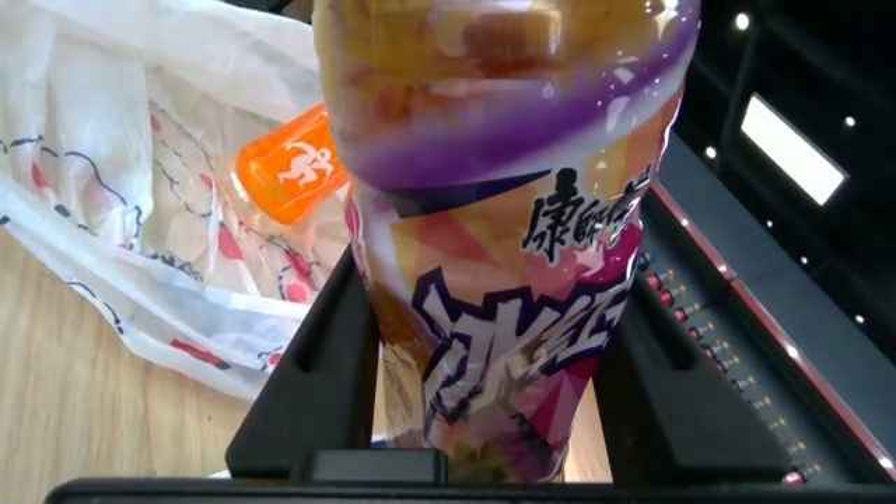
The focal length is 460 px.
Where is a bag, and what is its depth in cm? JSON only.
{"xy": [147, 83], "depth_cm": 29.0}
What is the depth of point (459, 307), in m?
0.073
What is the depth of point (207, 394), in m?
0.211
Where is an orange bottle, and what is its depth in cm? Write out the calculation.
Pixel: (287, 174)
Opposite edges: (266, 135), (308, 213)
Apparent span = √((308 - 266)² + (213 - 135)²) = 89 px
Real span ≈ 6.1 cm
Distance = focal length × real span / apparent span = 460 × 6.1 / 89 = 31.5 cm
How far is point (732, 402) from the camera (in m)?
0.071
